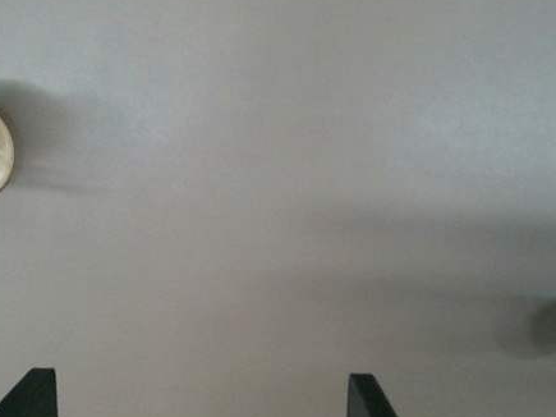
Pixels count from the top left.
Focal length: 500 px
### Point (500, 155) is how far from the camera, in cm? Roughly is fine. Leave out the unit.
64

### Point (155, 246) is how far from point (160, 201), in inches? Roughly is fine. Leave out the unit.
2

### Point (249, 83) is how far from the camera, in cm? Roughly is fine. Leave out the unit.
61

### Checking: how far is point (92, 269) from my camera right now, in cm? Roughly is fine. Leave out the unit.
62

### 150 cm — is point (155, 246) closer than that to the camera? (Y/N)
Y.

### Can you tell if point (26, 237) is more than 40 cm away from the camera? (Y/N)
Y.

